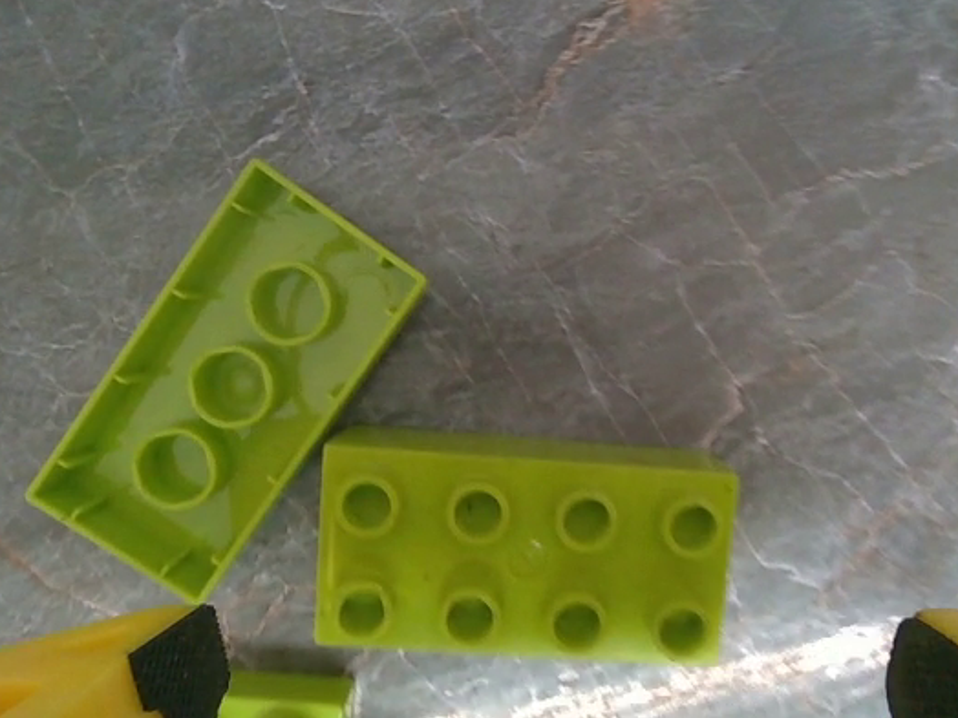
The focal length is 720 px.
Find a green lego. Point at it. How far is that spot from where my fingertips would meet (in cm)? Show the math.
Where the fingertips would meet: pixel (557, 642), depth ≈ 9.4 cm
Green lego: pixel (284, 306), depth ≈ 11.5 cm
Forward = object depth - fingertip depth = 11.5 - 9.4 = 2.1 cm
Right of the fingertips ≈ -4.3 cm
Down from the fingertips ≈ -4.6 cm
Distance = sqrt(forward^2 + right^2 + down^2) = sqrt(2.1^2 + (-4.3)^2 + (-4.6)^2) = 6.6 cm
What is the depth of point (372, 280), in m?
0.115
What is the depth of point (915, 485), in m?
0.133
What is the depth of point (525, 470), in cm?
10.8
